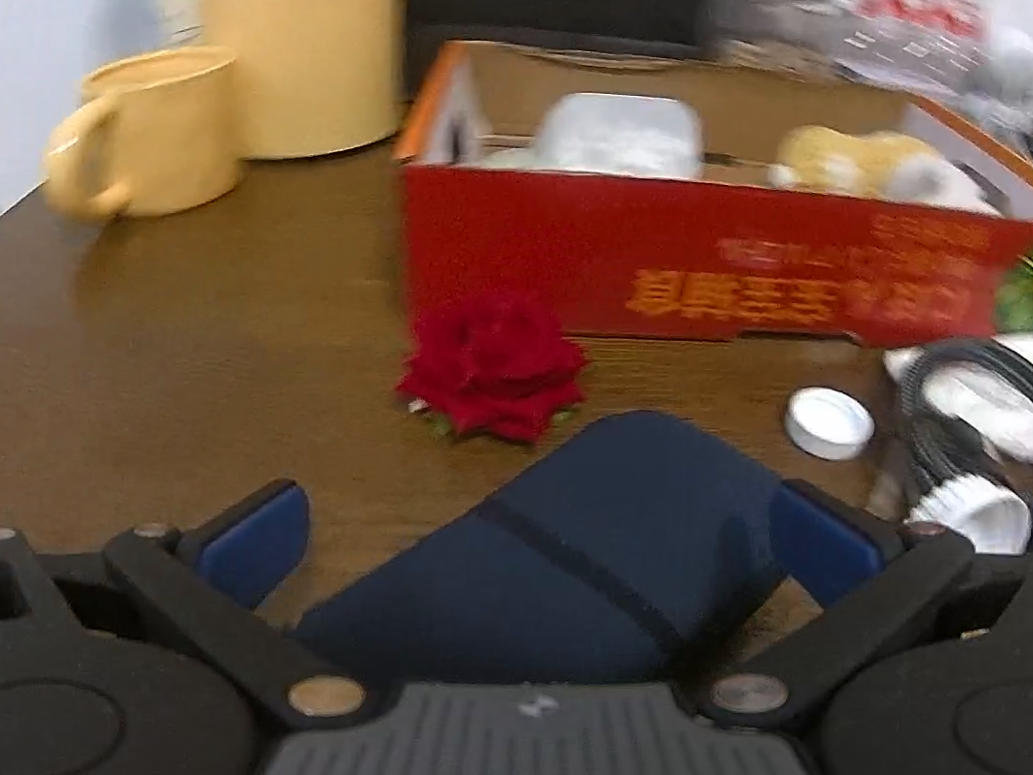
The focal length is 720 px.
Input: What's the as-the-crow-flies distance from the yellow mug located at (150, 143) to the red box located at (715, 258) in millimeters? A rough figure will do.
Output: 295
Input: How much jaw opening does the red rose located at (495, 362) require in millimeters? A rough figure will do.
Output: 53
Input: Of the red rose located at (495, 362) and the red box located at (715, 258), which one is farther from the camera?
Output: red box
